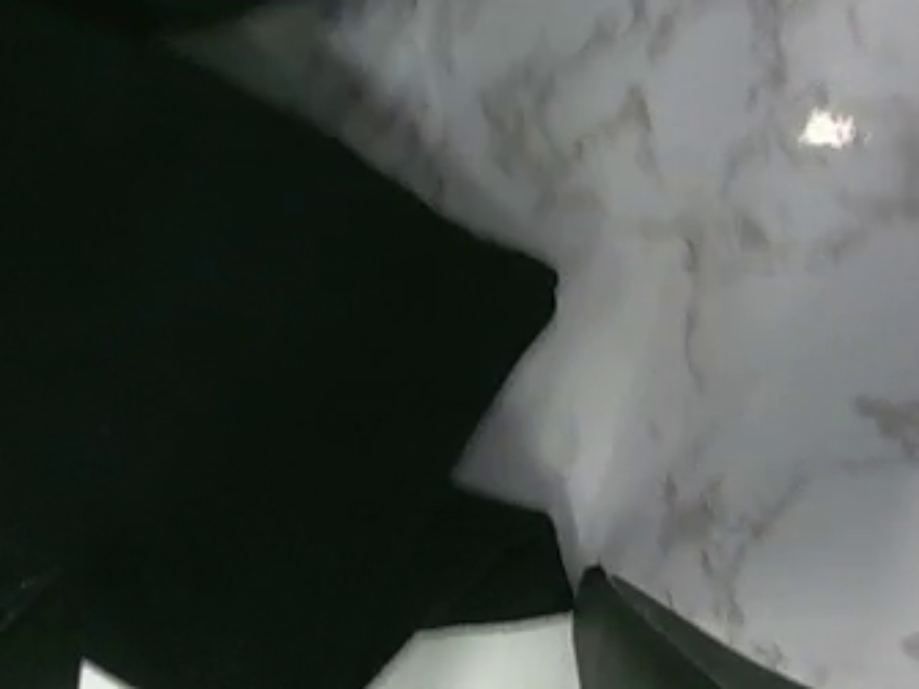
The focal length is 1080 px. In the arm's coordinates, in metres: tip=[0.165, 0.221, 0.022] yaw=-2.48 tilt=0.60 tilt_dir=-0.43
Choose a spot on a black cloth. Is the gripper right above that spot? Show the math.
Black cloth: pixel (20, 292)
Where the gripper would land: (331, 606)
Offset right in the image ≈ -0.038 m
Offset up in the image ≈ 0.044 m
Image right, in the arm's axes = (cos(yaw), sin(yaw)) = (cos(-2.48), sin(-2.48)) = (-0.789, -0.614)
Image up, in the arm's axes = (-sin(yaw), cos(yaw)) = (0.614, -0.789)
Move = offset right × image right + offset up × image up = -0.038 × (-0.789, -0.614) + 0.044 × (0.614, -0.789) = (0.057, -0.011) m
Goal = tip + move = (0.165, 0.221) + (0.057, -0.011) = (0.222, 0.210) m
Distance to move = √(0.057² + (-0.011)²) = 0.058 m
Lined up (within 0.02 m)? 0.058 ≥ 0.02, so no
